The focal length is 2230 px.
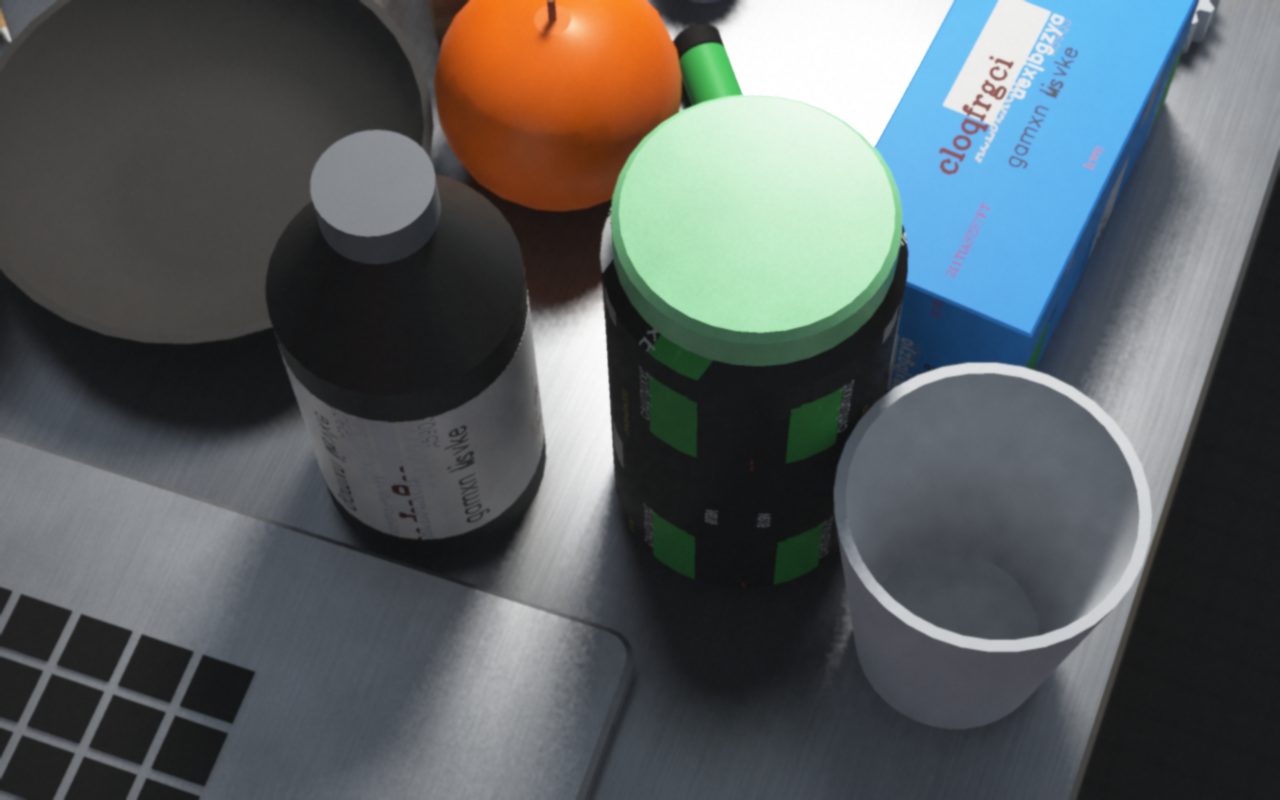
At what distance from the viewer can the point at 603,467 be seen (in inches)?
26.33

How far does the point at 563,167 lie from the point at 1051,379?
0.553ft

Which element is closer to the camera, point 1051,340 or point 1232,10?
point 1051,340

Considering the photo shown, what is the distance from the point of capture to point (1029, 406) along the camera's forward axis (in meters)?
0.58

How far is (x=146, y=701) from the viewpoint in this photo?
0.62 m

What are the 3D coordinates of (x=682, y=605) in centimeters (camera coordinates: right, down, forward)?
(1.2, 6.0, 64.9)

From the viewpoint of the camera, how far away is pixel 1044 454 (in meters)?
0.59

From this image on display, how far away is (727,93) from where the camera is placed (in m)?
0.71

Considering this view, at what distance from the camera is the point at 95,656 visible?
0.63 metres

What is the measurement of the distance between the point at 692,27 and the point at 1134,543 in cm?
25.1

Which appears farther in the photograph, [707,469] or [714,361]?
[707,469]

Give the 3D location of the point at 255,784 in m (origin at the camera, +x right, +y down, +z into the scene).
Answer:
(-0.106, 0.106, 0.614)

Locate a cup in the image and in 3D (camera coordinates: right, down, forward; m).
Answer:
(983,536), at (0.098, 0.039, 0.640)

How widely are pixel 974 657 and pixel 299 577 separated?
0.20m

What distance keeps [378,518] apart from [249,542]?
4.1 centimetres

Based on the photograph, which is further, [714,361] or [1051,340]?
[1051,340]

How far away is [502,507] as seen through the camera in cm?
64.4

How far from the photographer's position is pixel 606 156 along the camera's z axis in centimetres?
66.3

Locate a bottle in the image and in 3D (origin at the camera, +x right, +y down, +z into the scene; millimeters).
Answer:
(410,349), at (-57, -13, 555)
